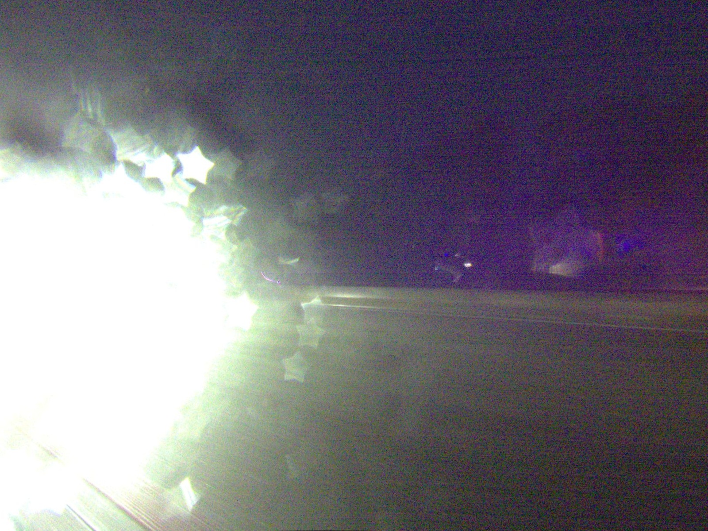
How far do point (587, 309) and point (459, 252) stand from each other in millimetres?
50284

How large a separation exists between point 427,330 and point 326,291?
819 centimetres

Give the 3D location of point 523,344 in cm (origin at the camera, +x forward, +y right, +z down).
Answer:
(861, 321, 147)

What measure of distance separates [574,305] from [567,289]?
120 inches

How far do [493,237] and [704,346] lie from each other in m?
48.5

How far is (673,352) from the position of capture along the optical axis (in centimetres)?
761

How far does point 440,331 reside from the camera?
10236 mm

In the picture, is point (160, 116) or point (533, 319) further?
point (533, 319)

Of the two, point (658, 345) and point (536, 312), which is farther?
point (536, 312)

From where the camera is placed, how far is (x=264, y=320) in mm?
13024

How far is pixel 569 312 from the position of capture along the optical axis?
41.4ft

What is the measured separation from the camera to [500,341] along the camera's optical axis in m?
8.98

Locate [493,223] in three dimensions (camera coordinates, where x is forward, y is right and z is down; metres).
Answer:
(55.48, 17.06, -5.08)

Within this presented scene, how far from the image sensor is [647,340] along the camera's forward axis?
9.00m

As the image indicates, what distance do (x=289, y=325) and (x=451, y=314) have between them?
5323 millimetres

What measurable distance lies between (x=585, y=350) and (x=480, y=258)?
56.8 m

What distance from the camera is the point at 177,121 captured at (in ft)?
4.52

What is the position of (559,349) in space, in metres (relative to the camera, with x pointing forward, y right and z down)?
(8.20, 3.70, 1.47)

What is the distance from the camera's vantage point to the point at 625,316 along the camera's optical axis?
38.7 ft

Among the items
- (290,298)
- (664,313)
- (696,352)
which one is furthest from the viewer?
(290,298)

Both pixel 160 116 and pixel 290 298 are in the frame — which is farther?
pixel 290 298

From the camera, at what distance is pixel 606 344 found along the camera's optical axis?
27.9 feet

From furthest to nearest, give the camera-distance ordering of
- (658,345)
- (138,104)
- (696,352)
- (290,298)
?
(290,298), (658,345), (696,352), (138,104)
